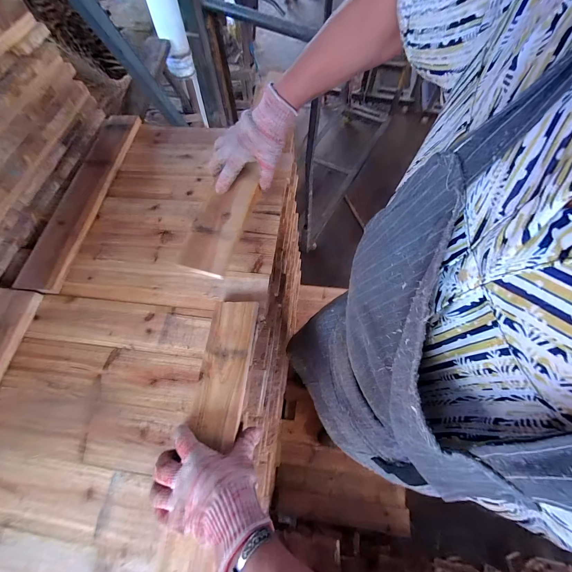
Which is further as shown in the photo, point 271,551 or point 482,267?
point 271,551

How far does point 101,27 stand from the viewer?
29.17 inches

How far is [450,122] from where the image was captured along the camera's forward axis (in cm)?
20.4

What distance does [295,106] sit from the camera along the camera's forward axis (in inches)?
15.15

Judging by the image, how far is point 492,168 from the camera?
14.7 cm

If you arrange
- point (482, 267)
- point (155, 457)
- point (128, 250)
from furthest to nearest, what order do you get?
point (128, 250)
point (155, 457)
point (482, 267)

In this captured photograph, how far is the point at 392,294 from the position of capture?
234mm

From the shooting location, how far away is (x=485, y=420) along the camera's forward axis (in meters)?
0.151

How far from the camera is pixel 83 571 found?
324 millimetres

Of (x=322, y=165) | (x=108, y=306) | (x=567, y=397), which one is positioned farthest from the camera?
(x=322, y=165)

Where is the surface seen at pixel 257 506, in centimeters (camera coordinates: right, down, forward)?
(-3.1, 23.9, 28.1)

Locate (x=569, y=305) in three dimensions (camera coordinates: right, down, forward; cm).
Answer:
(12.0, 0.8, 11.0)

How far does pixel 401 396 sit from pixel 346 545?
113.1 centimetres

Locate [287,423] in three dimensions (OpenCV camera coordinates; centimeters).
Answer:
(0.8, 59.8, 113.2)

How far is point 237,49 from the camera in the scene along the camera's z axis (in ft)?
6.741

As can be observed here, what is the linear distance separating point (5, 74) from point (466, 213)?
79.4cm

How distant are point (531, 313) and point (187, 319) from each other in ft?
1.450

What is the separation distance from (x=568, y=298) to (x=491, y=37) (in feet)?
0.629

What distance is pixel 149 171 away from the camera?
24.32 inches

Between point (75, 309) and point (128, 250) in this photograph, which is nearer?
point (75, 309)

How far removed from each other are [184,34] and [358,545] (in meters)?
2.841

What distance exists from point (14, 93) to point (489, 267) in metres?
0.792

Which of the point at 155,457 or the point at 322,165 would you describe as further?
the point at 322,165
